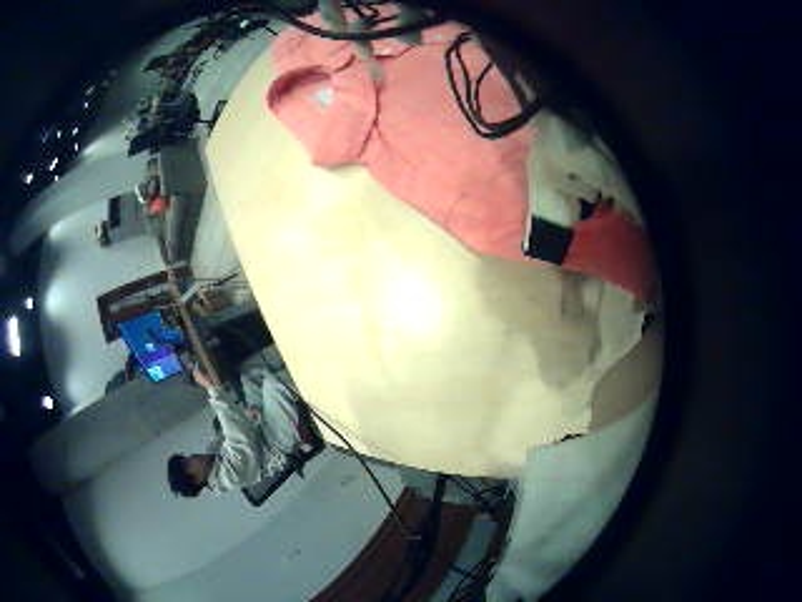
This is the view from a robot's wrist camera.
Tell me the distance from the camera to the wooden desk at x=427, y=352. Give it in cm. Roughly 16.9 centimetres.
